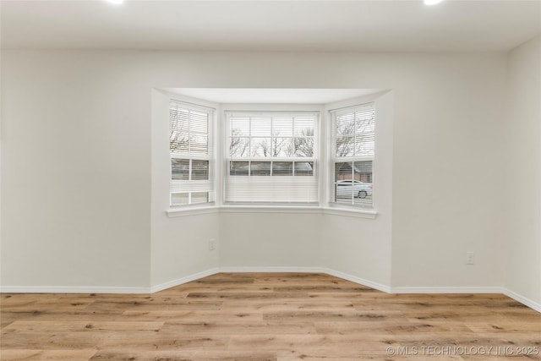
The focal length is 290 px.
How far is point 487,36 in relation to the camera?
279 centimetres

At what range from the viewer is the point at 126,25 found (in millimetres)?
2658

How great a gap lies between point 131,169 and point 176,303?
4.75 ft

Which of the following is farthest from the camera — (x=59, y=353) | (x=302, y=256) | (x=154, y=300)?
(x=302, y=256)

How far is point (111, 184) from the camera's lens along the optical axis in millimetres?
3135

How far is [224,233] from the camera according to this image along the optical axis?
378cm

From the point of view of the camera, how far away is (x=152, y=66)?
3145 millimetres

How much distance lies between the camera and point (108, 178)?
10.3 feet

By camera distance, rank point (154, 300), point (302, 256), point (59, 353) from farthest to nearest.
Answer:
point (302, 256)
point (154, 300)
point (59, 353)

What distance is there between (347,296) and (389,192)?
1184mm

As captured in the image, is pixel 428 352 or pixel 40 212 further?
pixel 40 212

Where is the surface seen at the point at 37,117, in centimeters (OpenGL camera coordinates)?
(-248, 67, -314)

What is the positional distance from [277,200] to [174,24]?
231cm

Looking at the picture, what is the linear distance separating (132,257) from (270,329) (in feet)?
5.57

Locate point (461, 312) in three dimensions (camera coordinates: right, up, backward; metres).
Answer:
(1.76, -1.22, -2.73)

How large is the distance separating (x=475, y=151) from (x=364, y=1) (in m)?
2.01

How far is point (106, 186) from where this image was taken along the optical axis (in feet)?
10.3

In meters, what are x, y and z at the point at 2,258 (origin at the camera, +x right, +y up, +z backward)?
(-2.88, -0.83, -3.16)

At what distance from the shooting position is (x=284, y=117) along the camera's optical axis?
390 centimetres

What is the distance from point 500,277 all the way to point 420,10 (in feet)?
9.35

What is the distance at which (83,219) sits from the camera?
314 centimetres

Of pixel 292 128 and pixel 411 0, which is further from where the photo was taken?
pixel 292 128

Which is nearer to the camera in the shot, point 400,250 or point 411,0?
point 411,0
